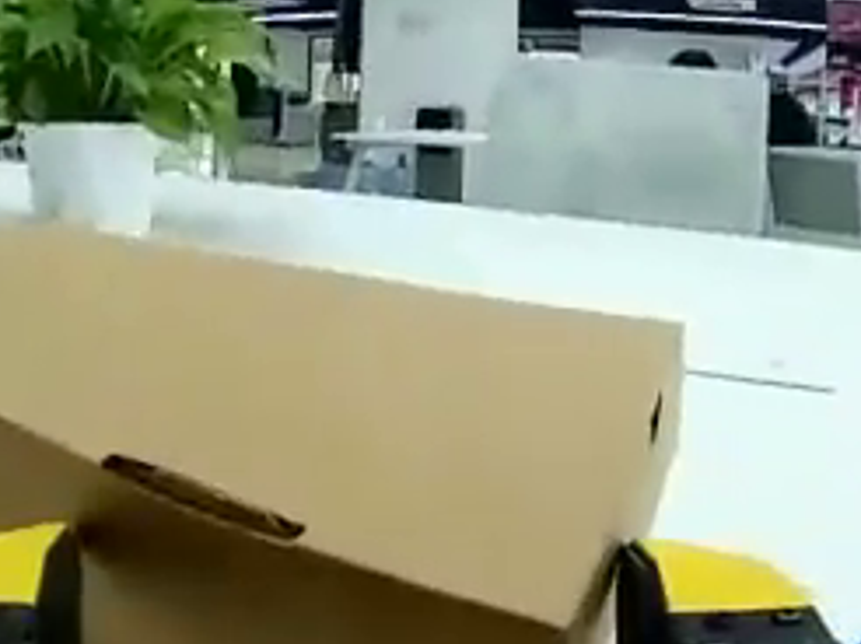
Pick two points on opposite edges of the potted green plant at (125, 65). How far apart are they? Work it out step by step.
Real size: about 27.9 cm
Edge pixels: (9, 121), (243, 9)
Size in the image = sqrt((243 - 9)^2 + (121 - 9)^2) = 259 px
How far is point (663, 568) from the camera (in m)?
0.088
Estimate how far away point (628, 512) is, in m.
0.108
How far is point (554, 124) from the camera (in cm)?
115.1
